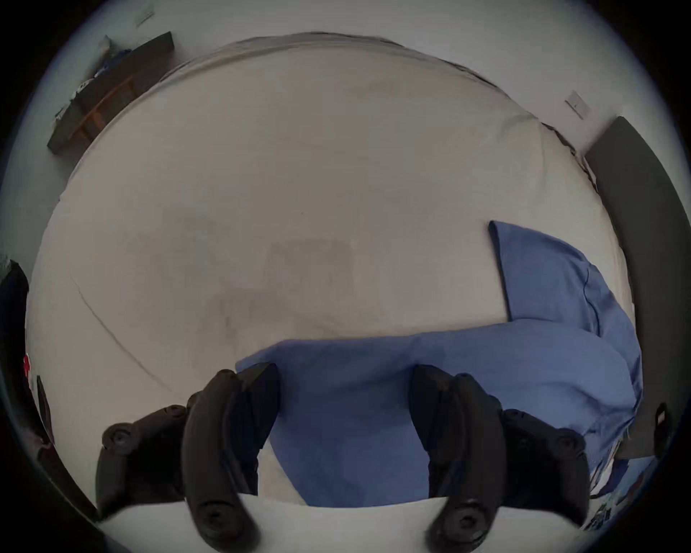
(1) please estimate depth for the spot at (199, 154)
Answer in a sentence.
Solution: The distance between the lens and the spot at (199, 154) is 14.3 cm.
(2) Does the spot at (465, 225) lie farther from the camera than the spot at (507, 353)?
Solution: yes
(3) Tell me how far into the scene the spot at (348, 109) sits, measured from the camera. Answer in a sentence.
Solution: The range from the camera to the spot at (348, 109) is 18.1 cm.
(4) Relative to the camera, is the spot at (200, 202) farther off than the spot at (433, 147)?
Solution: no
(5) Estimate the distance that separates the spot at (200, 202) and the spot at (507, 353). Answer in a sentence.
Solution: A string stretched from the spot at (200, 202) to the spot at (507, 353) would measure 26.0 cm.
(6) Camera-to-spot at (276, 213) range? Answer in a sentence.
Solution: The spot at (276, 213) is at a depth of 12.9 cm.
